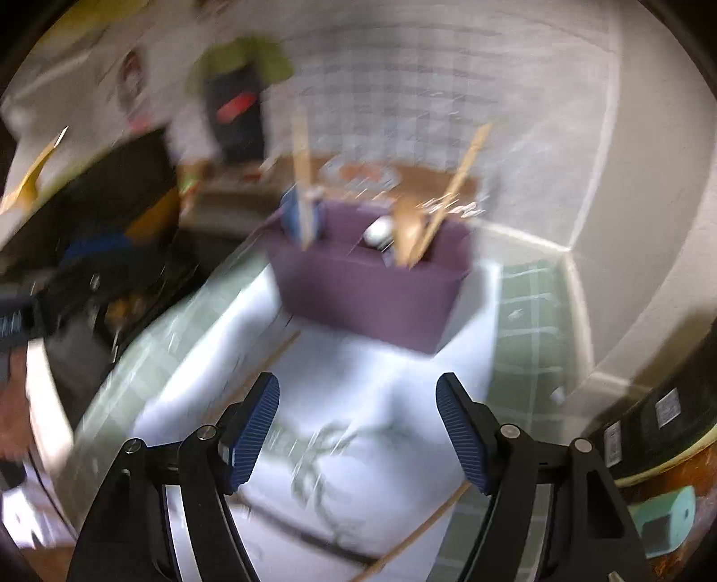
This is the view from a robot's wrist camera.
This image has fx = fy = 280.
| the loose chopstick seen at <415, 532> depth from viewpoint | 15.3 cm |
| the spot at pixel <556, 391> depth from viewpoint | 20.3 cm |
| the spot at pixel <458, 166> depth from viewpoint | 29.9 cm |
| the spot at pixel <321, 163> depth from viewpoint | 37.7 cm |
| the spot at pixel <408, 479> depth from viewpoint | 18.7 cm |
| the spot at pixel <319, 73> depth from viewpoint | 26.9 cm |
